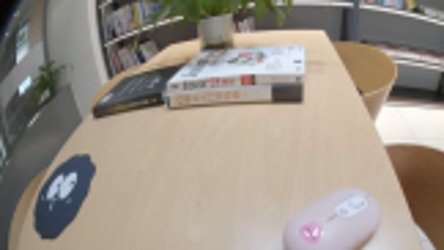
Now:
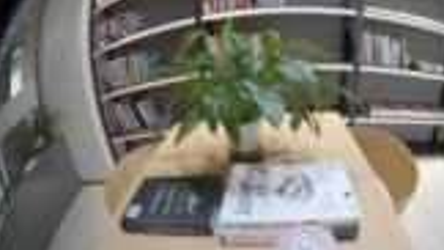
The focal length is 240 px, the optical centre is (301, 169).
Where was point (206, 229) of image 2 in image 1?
[158, 97]
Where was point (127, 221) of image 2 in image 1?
[98, 106]
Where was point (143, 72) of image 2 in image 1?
[146, 16]
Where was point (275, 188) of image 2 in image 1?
[228, 59]
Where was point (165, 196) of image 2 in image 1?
[135, 83]
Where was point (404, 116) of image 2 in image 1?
[406, 58]
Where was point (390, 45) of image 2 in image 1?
out of view
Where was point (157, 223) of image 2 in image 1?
[120, 101]
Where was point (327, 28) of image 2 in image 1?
out of view
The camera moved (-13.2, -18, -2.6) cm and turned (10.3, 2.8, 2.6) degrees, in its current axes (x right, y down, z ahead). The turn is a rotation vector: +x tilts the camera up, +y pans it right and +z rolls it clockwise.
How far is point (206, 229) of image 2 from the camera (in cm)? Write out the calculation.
Match in image 1: (158, 97)
Lens distortion: too large to triangulate
Depth by eye ≈ 44.8 cm
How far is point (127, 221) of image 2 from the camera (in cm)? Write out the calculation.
Match in image 1: (98, 106)
Lens distortion: too large to triangulate
Depth by eye ≈ 42.9 cm
